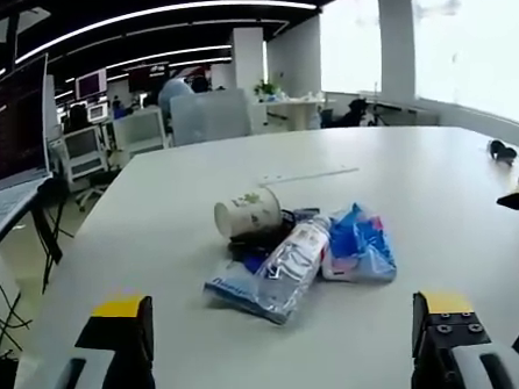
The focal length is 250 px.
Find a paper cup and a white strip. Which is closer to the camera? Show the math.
Paper cup: pixel (249, 213), depth ≈ 33.6 cm
White strip: pixel (221, 1), depth ≈ 309.1 cm
Comparison: 33.6 < 309.1
Answer: paper cup
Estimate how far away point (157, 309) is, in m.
0.256
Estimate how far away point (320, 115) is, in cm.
273.3
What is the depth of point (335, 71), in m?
3.869
